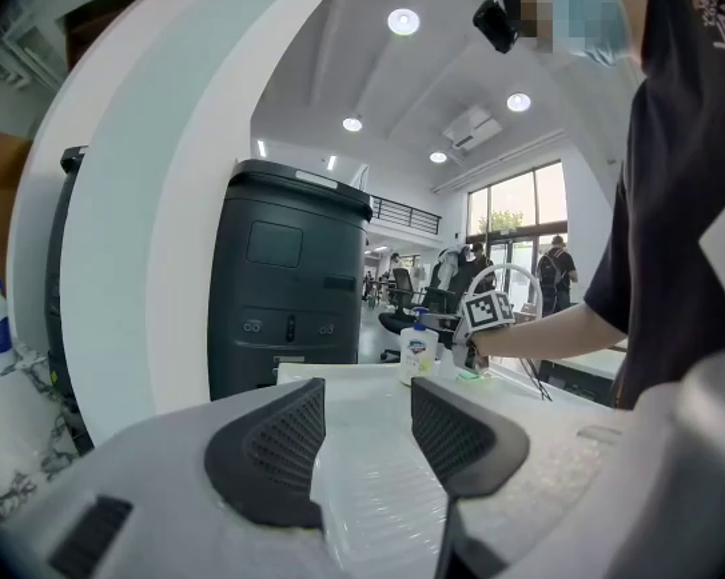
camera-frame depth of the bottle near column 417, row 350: 44.8 cm
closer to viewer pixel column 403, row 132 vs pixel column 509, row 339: pixel column 509, row 339
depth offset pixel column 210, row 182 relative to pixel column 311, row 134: -441.6 cm
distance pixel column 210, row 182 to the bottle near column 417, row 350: 57.0 cm
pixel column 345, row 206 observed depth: 65.9 cm
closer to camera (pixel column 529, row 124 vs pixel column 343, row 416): pixel column 343, row 416
